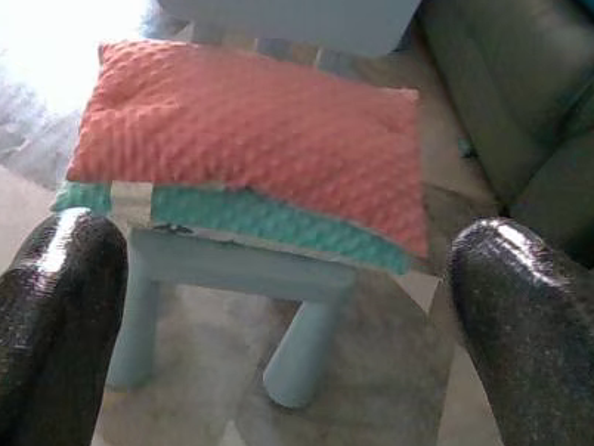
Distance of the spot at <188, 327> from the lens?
Maybe 99.3 cm.
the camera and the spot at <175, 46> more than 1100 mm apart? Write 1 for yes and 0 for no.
0
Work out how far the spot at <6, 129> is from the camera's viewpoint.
It's roughly 120.6 cm from the lens.
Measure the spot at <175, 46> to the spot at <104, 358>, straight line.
approx 72.1 cm
